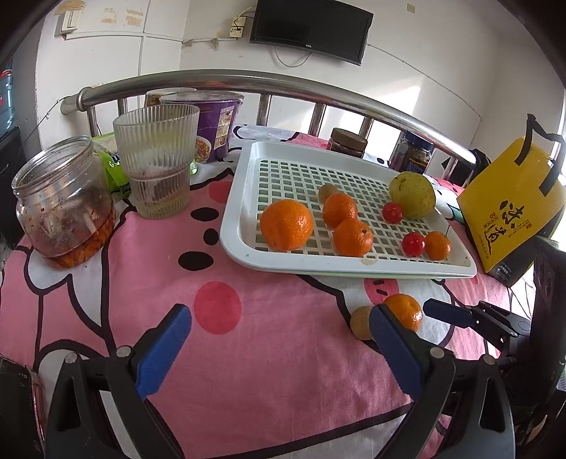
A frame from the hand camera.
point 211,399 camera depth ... 10.5 cm
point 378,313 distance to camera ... 10.0 cm
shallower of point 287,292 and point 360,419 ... point 360,419
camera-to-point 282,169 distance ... 30.5 cm
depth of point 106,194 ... 15.5 cm
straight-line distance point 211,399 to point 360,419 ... 10.1 cm
